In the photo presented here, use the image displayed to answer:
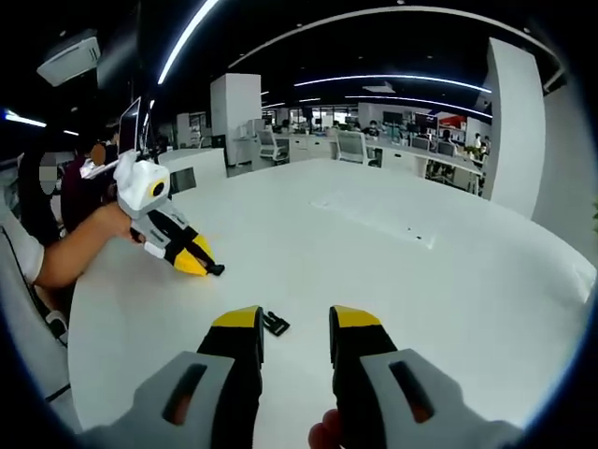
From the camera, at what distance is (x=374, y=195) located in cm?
53.4

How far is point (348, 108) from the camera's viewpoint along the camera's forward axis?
167.48 inches

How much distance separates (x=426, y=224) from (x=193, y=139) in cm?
585.1

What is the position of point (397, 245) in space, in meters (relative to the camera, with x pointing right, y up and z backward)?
(0.171, -0.039, -0.310)

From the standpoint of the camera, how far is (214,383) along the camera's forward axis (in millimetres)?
43

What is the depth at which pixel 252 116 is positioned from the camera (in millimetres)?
4321

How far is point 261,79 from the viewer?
428.2cm

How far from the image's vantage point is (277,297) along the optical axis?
0.225m

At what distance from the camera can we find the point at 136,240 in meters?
0.215

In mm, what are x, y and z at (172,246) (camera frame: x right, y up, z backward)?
(-176, -33, -235)

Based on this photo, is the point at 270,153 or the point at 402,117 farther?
the point at 402,117

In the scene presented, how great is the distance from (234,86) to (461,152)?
17.760ft

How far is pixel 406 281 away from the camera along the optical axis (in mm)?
235

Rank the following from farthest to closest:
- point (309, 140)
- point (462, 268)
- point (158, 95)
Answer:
point (158, 95), point (309, 140), point (462, 268)

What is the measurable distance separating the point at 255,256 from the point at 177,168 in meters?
1.933

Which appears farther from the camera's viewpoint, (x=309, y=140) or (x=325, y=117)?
(x=325, y=117)

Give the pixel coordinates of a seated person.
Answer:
(79, 195)

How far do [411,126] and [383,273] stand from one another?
4.746 m
